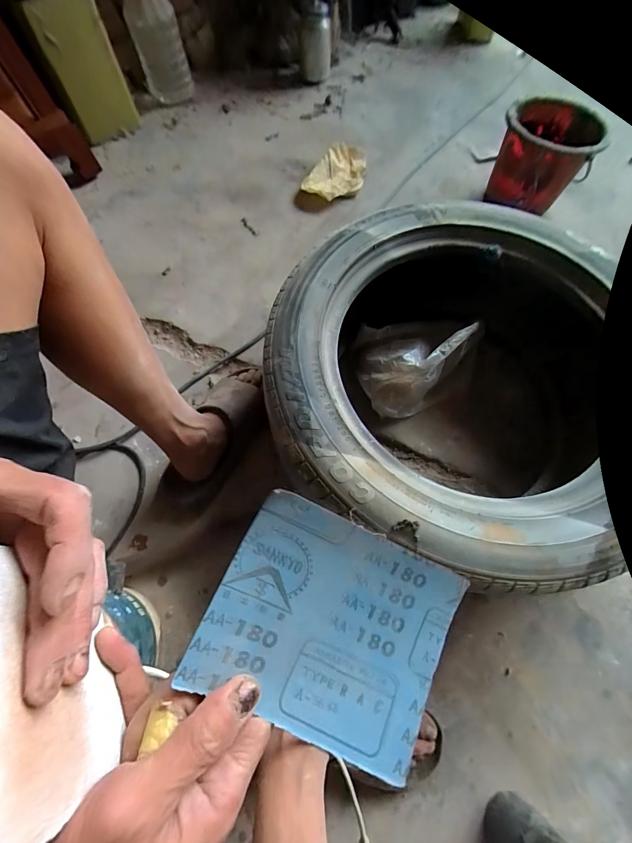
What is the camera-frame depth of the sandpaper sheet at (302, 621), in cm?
19.9
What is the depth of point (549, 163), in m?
0.724
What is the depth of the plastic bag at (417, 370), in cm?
62.8
